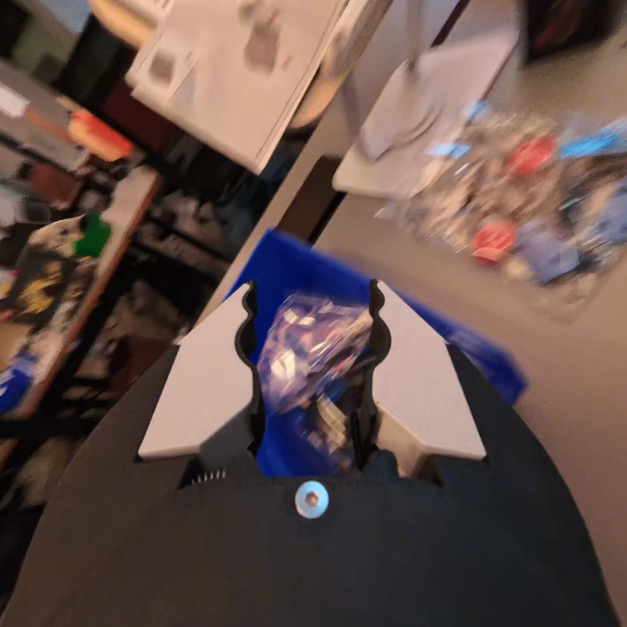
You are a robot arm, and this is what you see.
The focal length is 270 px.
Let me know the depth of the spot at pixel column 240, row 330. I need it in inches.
3.9in
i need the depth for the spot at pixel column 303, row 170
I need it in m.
0.505m
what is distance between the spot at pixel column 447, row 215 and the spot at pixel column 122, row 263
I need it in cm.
174.0cm
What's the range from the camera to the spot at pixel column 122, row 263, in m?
1.527m
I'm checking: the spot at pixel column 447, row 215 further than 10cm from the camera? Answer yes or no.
yes
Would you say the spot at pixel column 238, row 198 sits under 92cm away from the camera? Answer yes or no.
no
